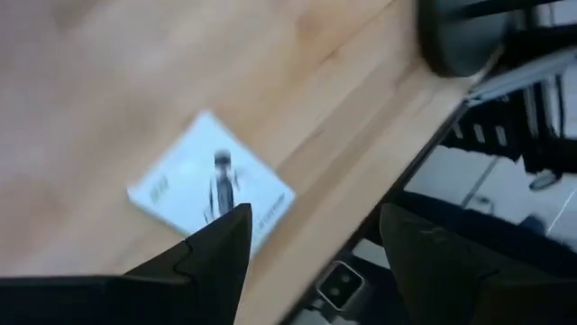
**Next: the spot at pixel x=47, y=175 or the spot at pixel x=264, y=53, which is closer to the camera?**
the spot at pixel x=47, y=175

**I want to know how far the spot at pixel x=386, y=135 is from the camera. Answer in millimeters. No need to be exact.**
348mm

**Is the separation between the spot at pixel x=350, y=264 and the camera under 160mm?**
no

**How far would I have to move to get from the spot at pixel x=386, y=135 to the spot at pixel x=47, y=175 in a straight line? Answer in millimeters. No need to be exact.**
320mm

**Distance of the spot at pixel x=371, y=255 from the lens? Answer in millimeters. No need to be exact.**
338mm

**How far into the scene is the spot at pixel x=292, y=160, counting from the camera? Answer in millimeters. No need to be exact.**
289mm

